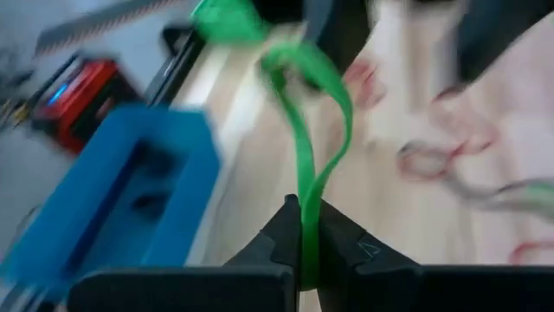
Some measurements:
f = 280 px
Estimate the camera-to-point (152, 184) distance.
About 0.32 m.
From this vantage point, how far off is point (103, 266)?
About 0.28 m.
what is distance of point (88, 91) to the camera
About 1.34 m.
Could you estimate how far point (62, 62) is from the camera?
About 2.33 m.
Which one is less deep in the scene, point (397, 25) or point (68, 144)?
Point (397, 25).
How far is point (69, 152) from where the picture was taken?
About 1.37 m.
